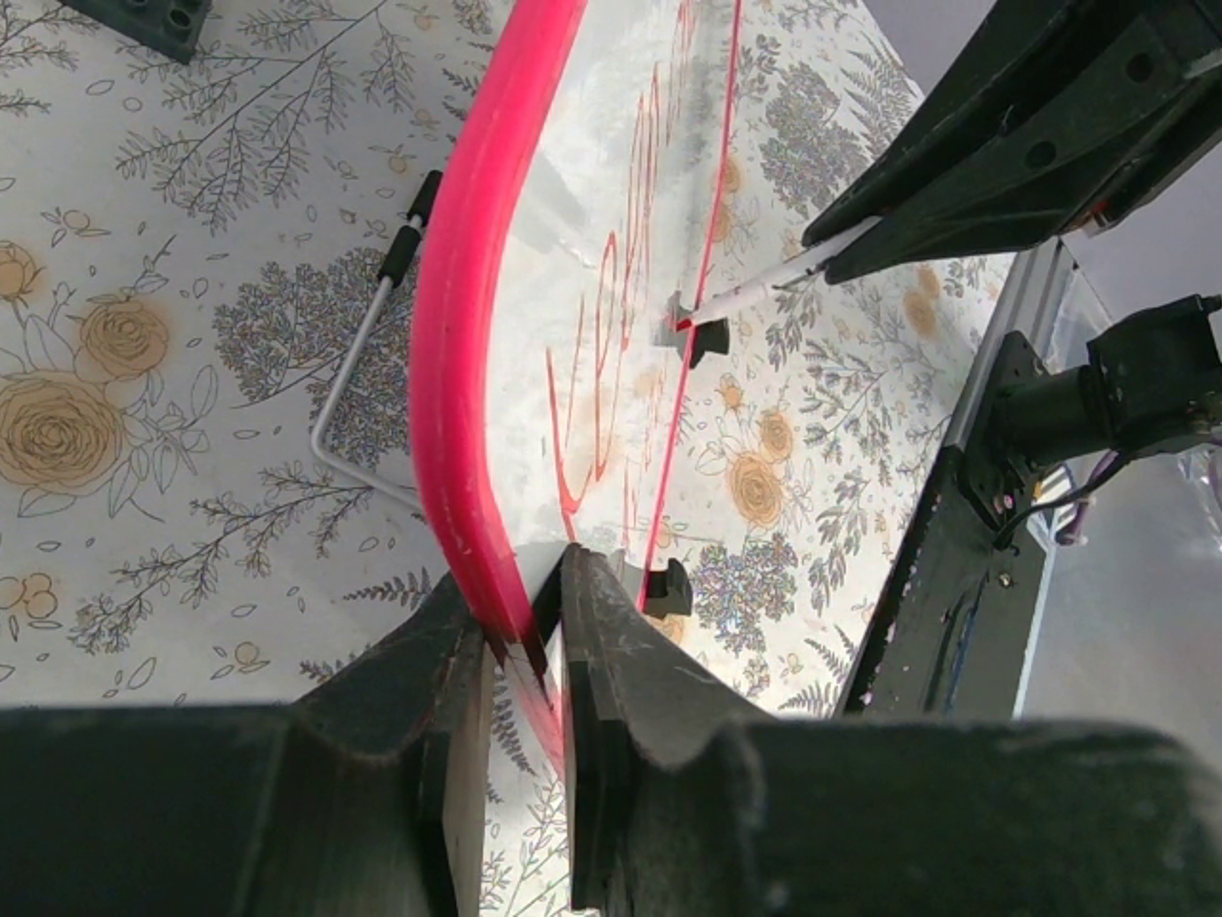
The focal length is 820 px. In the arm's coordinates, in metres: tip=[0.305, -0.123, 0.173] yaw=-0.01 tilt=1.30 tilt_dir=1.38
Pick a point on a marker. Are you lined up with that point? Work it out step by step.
Marker: pixel (804, 266)
Spot straight below the gripper: (277, 670)
Error right in the picture ≈ 0.135 m
Error up in the picture ≈ 0.139 m
Picture right, in the arm's axes = (cos(yaw), sin(yaw)) = (cos(-0.01), sin(-0.01)) = (1.000, -0.010)
Picture up, in the arm's axes = (-sin(yaw), cos(yaw)) = (0.010, 1.000)
Move = error right × picture right + error up × picture up = 0.135 × (1.000, -0.010) + 0.139 × (0.010, 1.000) = (0.136, 0.138) m
Target = tip + move = (0.305, -0.123) + (0.136, 0.138) = (0.441, 0.015) m
Length of the move = √(0.136² + 0.138²) = 0.194 m
Lined up (within 0.02 m)? 0.194 ≥ 0.02, so no
